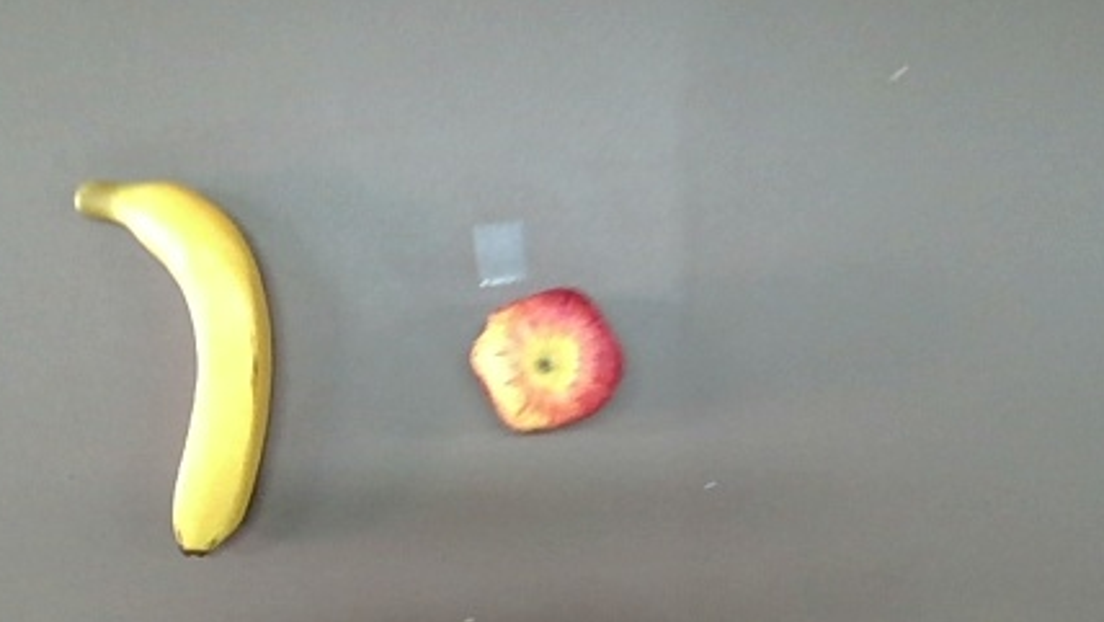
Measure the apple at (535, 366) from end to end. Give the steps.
Physical size ≈ 6.4 cm
Endpoints: (486, 391), (611, 329)
Size in the image = √((611 − 486)² + (391 − 329)²) = 140 px
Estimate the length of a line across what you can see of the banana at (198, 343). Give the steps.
Physical size ≈ 16.4 cm
Endpoints: (150, 182), (247, 503)
Size in the image = √((247 − 150)² + (503 − 182)²) = 335 px
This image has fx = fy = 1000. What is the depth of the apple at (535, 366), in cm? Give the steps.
Depth = focal length × physical size / size in the image = 1000 × 6.4 / 140 = 45.7 cm
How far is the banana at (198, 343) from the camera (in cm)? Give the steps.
Depth = focal length × physical size / size in the image = 1000 × 16.4 / 335 = 49.0 cm
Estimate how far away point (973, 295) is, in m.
0.501
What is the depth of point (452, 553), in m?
0.525
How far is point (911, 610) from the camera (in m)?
0.525
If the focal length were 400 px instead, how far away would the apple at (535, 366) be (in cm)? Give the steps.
Depth = focal length × physical size / size in the image = 400 × 6.4 / 140 = 18.3 cm
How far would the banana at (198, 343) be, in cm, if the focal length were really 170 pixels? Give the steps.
Depth = focal length × physical size / size in the image = 170 × 16.4 / 335 = 8.3 cm
